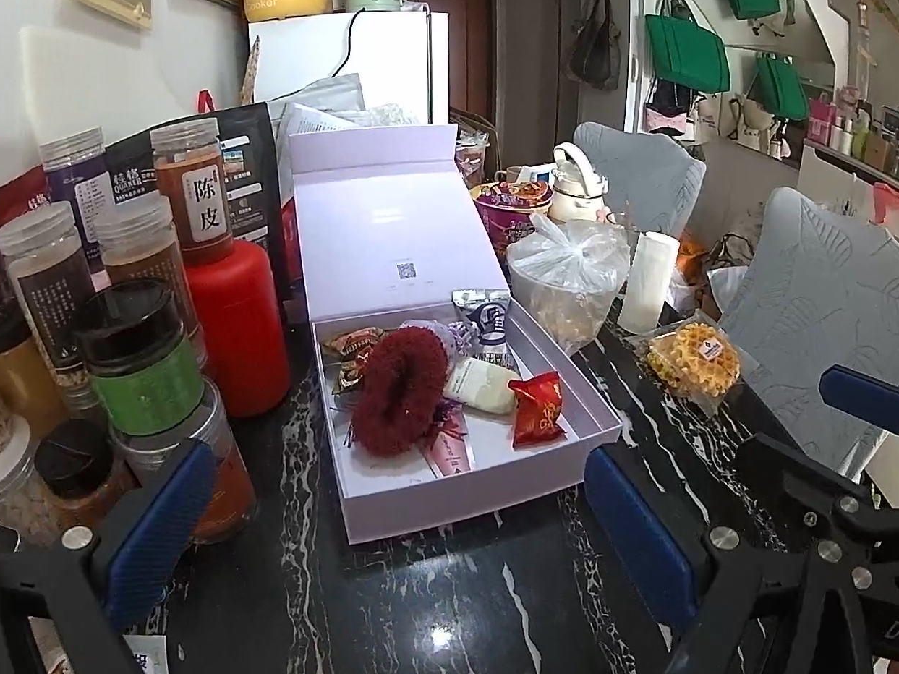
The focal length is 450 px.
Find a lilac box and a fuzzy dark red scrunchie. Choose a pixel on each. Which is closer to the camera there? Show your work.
Lilac box: pixel (391, 233), depth ≈ 51.3 cm
Fuzzy dark red scrunchie: pixel (403, 377), depth ≈ 35.2 cm
Depths: 35.2 < 51.3
Answer: fuzzy dark red scrunchie
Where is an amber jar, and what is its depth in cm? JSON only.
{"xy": [186, 151], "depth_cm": 30.4}
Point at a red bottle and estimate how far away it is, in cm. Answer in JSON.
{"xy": [235, 298], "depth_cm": 34.9}
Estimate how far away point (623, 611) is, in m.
0.23
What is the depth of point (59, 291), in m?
0.22
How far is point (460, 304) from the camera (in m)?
0.47
